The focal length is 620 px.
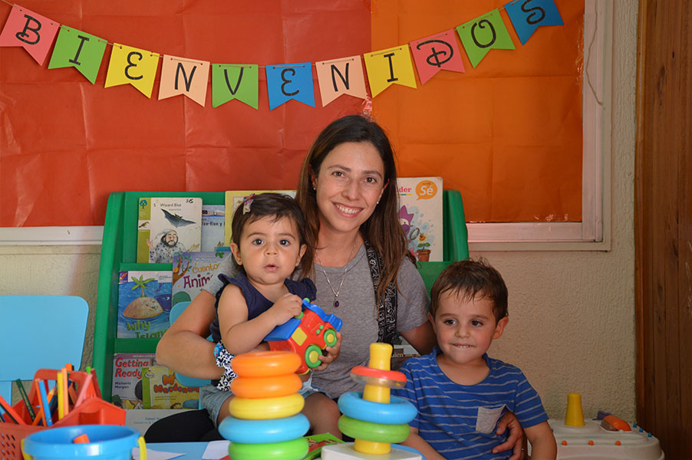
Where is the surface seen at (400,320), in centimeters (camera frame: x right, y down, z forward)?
(14, 23, 159)

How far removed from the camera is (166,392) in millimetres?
2035

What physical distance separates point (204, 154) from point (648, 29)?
1.62m

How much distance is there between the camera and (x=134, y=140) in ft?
7.39

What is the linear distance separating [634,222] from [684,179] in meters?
0.39

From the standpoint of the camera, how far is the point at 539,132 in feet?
7.41

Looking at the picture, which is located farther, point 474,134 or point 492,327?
point 474,134

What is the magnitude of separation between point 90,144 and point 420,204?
47.4 inches

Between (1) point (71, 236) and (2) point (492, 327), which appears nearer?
(2) point (492, 327)

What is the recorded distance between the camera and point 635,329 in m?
2.26

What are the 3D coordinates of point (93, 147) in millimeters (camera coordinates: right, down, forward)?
(-915, -298, 2248)

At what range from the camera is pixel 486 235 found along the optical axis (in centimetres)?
225

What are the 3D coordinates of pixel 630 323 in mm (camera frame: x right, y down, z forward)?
(1037, 343, 2266)

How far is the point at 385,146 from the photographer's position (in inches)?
61.1

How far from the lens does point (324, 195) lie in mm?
1503

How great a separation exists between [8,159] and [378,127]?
147 centimetres

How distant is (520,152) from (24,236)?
71.8 inches

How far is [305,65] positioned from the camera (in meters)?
2.22

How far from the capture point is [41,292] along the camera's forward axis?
2273 mm

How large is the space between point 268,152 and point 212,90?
30cm

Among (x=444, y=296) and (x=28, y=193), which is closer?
(x=444, y=296)
